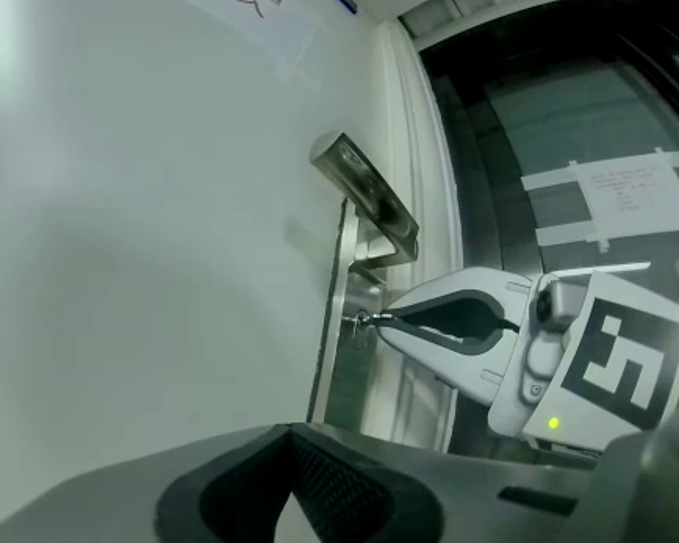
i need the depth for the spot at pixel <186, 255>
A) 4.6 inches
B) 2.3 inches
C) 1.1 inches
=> A)
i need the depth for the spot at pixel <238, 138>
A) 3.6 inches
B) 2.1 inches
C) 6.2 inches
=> C)
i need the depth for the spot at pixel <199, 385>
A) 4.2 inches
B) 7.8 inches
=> A)
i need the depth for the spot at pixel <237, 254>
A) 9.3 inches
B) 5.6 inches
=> B)
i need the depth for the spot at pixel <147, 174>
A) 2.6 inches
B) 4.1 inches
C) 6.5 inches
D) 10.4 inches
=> B)
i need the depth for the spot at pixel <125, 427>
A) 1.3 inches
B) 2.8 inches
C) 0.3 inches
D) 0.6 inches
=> B)
